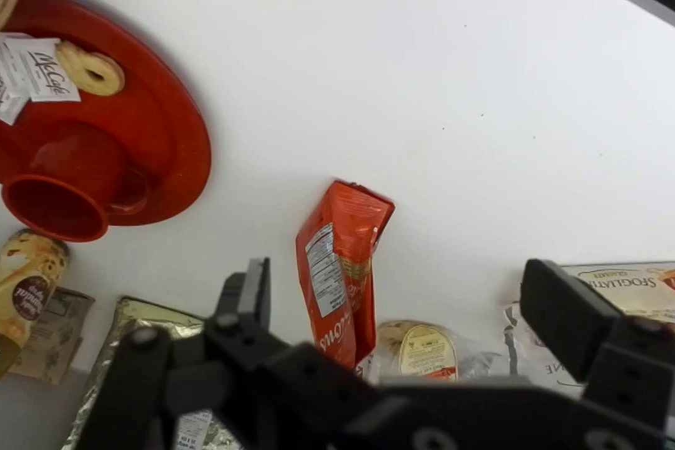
If I pad the canvas so the red mug ends up centred, which side needs the extra padding, right or left? -> Left
Suppose a bug flipped the camera feed horizontally. Would the red pouch then show up to the left or right of the red mug? -> Left
